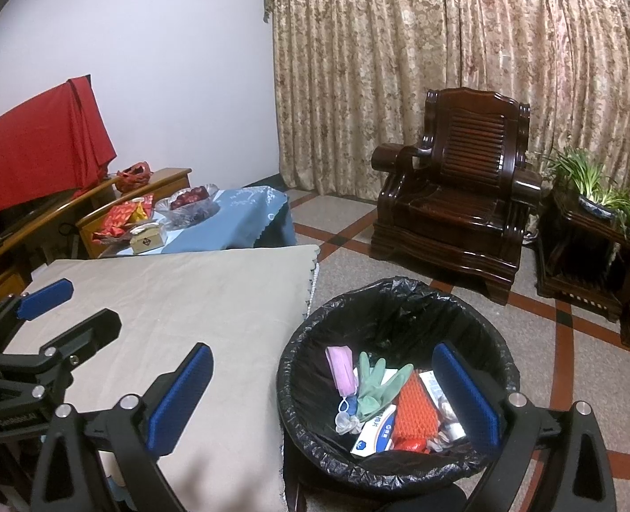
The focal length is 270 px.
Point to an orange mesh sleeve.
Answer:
[415, 410]

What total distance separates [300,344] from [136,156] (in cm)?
198.0

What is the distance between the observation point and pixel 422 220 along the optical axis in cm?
123.6

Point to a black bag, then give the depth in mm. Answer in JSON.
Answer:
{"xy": [394, 312], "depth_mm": 455}

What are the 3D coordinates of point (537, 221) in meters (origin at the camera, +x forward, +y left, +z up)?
(1.372, -1.485, 0.249)

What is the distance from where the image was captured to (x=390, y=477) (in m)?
0.203

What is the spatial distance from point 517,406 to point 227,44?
9.017 feet

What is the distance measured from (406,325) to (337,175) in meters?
2.157

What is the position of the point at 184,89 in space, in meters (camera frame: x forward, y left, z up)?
(1.705, 1.052, 1.332)

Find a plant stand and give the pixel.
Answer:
(576, 219)

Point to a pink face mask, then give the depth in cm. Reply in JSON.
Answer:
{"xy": [340, 369], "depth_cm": 42.5}

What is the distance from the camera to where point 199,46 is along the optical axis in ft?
5.327

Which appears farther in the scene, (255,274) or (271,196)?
(271,196)

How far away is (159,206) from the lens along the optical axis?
2.955ft

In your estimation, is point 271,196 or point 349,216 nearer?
point 271,196

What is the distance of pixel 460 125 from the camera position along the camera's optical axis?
1.415 metres

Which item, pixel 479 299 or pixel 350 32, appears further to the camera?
pixel 350 32

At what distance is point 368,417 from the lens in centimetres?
36.4

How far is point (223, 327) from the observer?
1.545 ft

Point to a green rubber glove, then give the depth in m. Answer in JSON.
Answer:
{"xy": [378, 385], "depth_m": 0.401}

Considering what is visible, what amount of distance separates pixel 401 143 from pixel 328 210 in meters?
0.816

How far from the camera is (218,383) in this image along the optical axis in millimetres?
366

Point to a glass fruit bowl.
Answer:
[192, 202]
